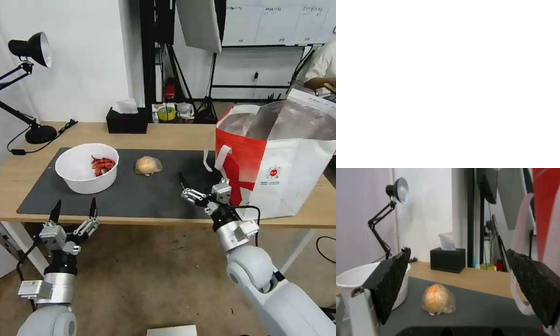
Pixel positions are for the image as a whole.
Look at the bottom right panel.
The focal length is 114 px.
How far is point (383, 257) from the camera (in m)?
1.073
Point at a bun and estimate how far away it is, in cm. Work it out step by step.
Pixel: (438, 300)
Opposite edges: (421, 300), (455, 298)
Span in pixels = sqrt((455 - 421)^2 + (300 - 298)^2) = 34 px
Real span ≈ 11.1 cm
Depth = focal length * real span / span in pixels = 114 * 11.1 / 34 = 37.2 cm
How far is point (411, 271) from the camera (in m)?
0.722
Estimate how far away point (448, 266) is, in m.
0.692
